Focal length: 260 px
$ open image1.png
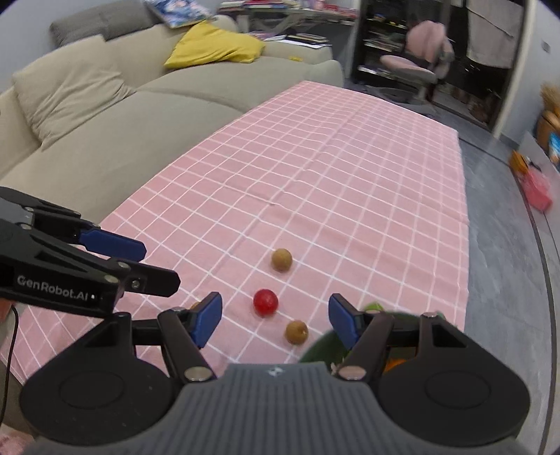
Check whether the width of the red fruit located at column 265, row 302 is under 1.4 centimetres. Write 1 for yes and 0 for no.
0
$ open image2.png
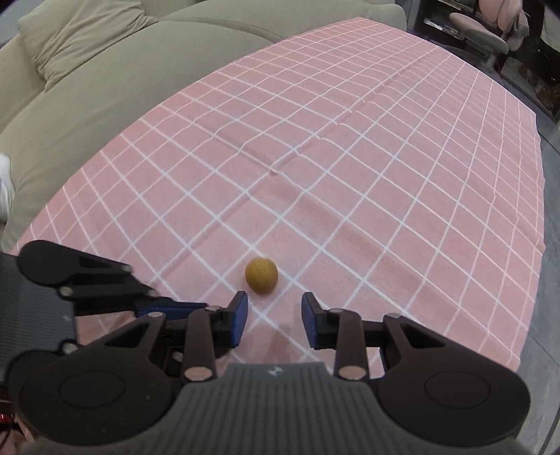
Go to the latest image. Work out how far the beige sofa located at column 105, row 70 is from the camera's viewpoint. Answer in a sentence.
The beige sofa located at column 105, row 70 has a depth from the camera of 42.4 centimetres.
